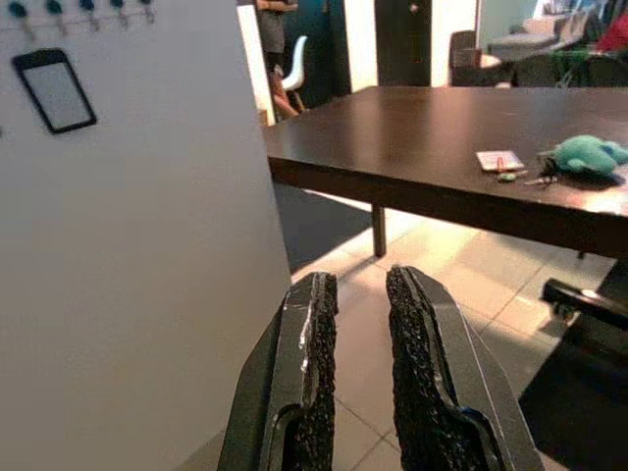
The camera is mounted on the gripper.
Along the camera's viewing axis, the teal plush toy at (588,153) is 0.549 meters out.
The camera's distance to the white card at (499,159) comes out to 0.647 meters.
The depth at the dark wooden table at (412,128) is 0.877 meters.
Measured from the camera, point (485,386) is 0.068 meters away.
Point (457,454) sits 0.062 meters from the camera.
